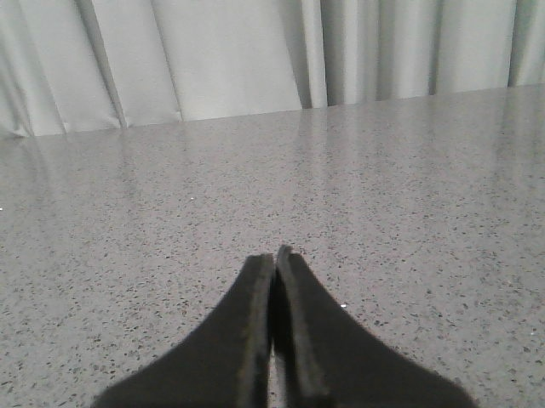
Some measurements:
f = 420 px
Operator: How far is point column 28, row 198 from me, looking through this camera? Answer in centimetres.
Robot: 42.2 centimetres from the camera.
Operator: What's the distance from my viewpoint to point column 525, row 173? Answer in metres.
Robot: Close to 0.375 metres.
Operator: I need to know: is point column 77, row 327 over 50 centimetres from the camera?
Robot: nope
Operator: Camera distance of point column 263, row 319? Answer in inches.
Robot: Roughly 3.4 inches.
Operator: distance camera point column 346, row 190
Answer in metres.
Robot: The camera is 0.375 metres from point column 346, row 190.
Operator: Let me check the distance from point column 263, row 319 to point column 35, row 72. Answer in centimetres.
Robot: 65.2 centimetres or so.
